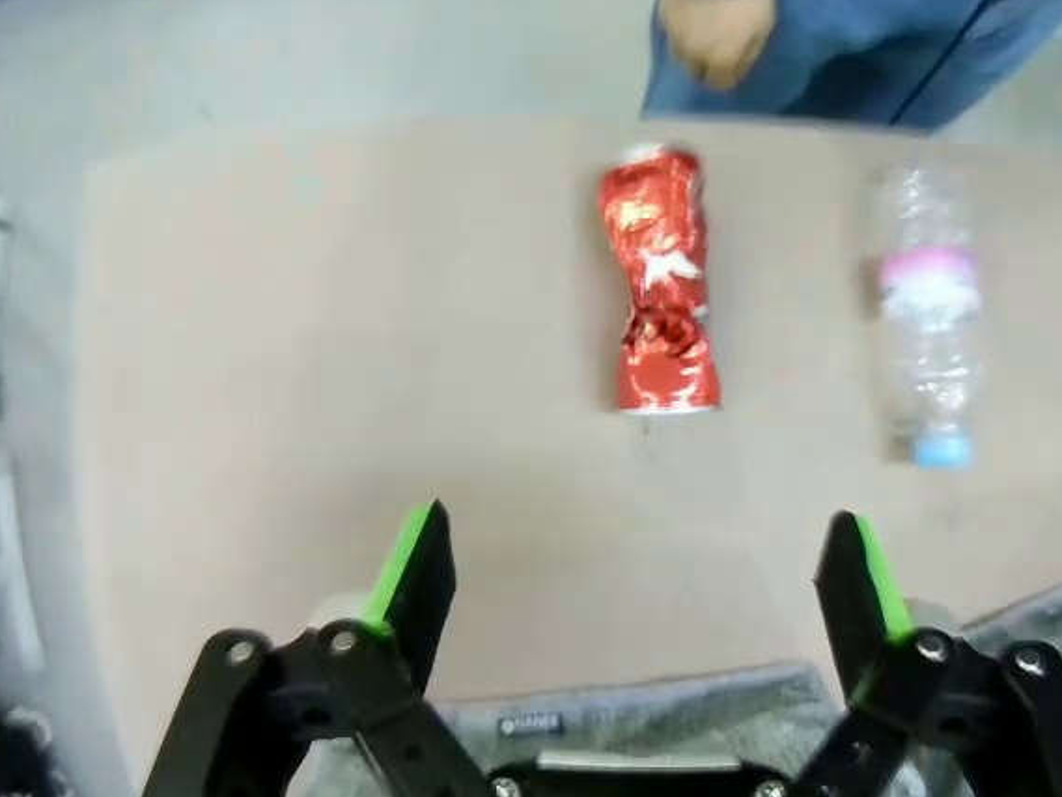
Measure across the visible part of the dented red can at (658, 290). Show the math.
Real span ≈ 12.6 cm
Edge pixels: (645, 147), (670, 411)
Apparent span = √((670 − 645)² + (411 − 147)²) = 265 px
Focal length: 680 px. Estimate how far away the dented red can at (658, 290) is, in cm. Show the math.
Distance from the camera = focal length × real span / apparent span = 680 × 12.6 / 265 = 32.3 cm
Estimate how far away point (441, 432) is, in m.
0.328
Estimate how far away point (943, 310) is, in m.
0.319
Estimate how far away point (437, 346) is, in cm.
33.3
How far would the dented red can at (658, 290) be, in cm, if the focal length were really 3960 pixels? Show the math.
Distance from the camera = focal length × real span / apparent span = 3960 × 12.6 / 265 = 188.3 cm
